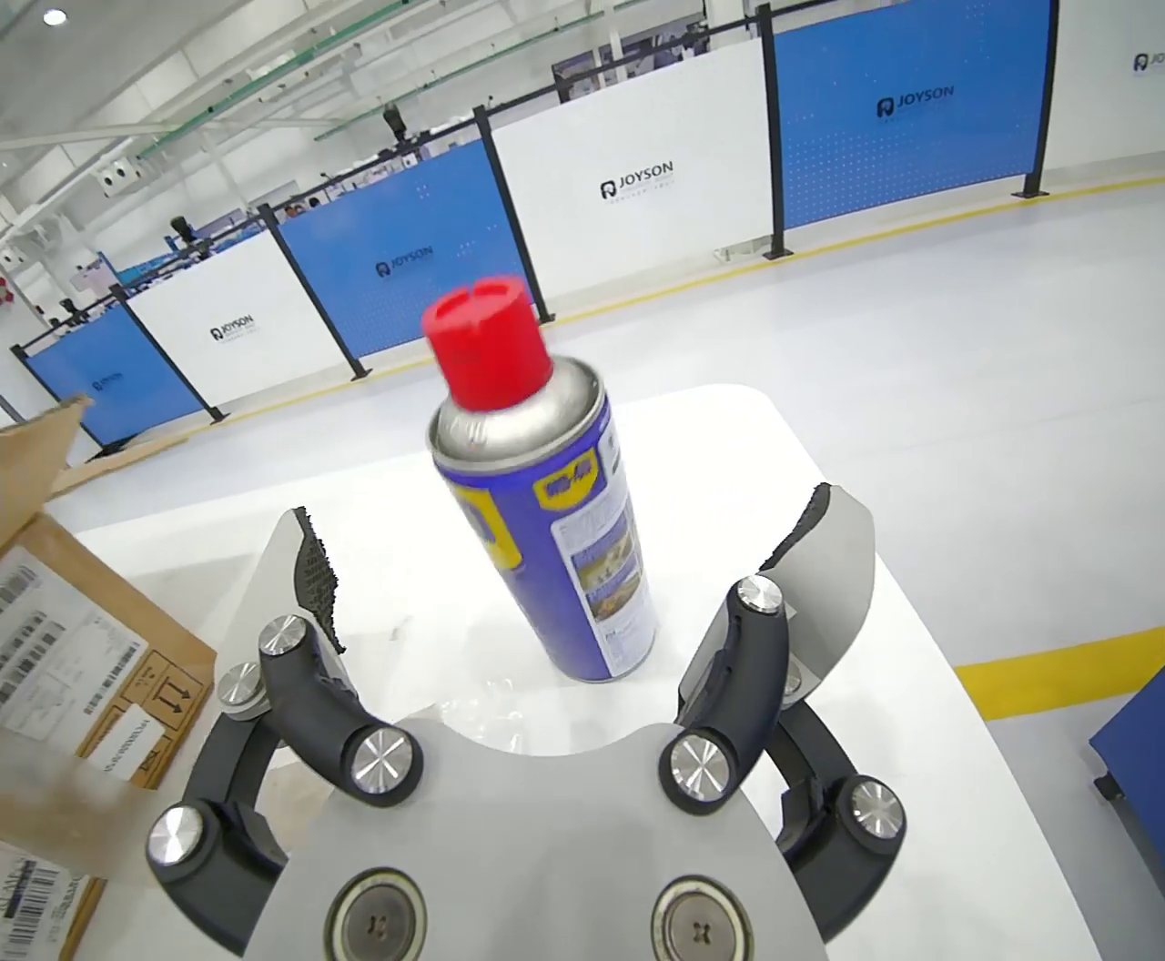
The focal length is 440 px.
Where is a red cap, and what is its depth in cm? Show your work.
Location: (491, 352)
Endpoints: (440, 367), (537, 325)
Size in the image = √((537 - 440)² + (367 - 325)²) = 106 px
True size ≈ 3.3 cm
Depth = focal length × true size / size in the image = 440 × 3.3 / 106 = 13.7 cm
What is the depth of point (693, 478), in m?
0.324
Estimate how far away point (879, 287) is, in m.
1.795
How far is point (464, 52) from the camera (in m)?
3.770
